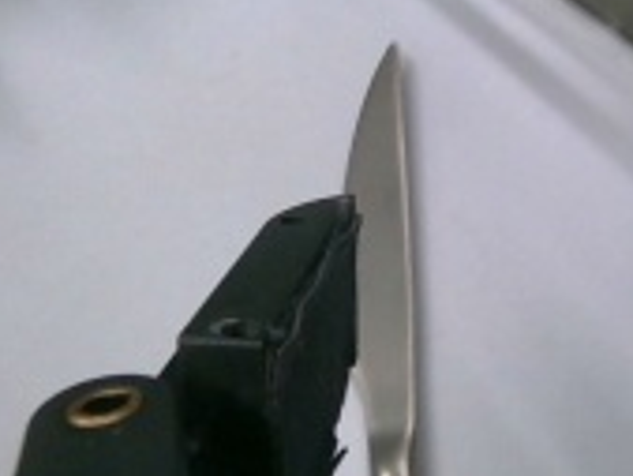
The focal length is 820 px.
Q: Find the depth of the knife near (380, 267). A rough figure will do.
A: I'd say 0.20m.
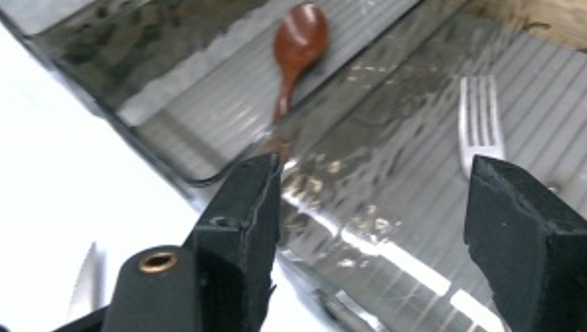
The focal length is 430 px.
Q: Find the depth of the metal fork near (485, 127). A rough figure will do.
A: I'd say 0.24m.
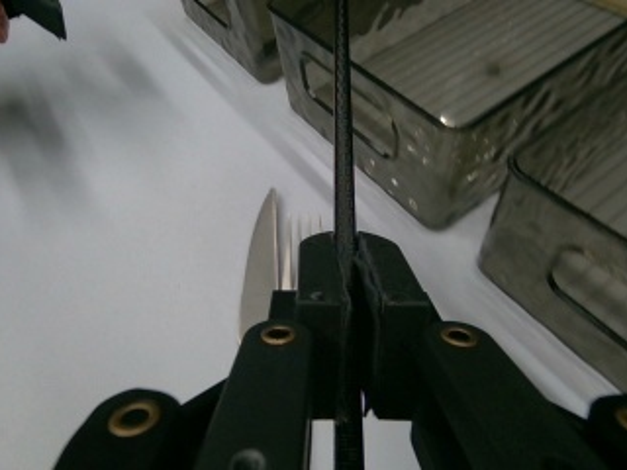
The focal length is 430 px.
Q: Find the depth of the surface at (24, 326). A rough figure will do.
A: I'd say 0.24m.
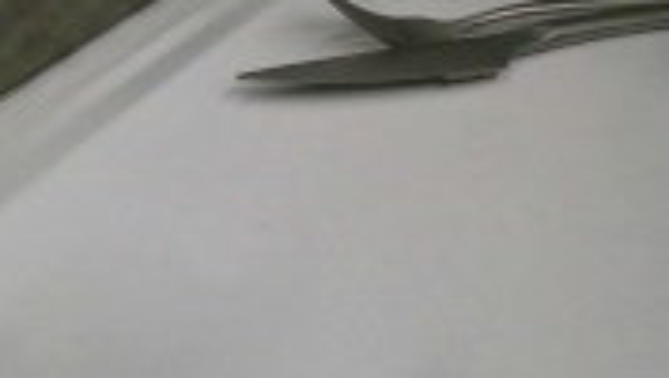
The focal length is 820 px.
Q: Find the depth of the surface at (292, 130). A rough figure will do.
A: I'd say 0.26m.
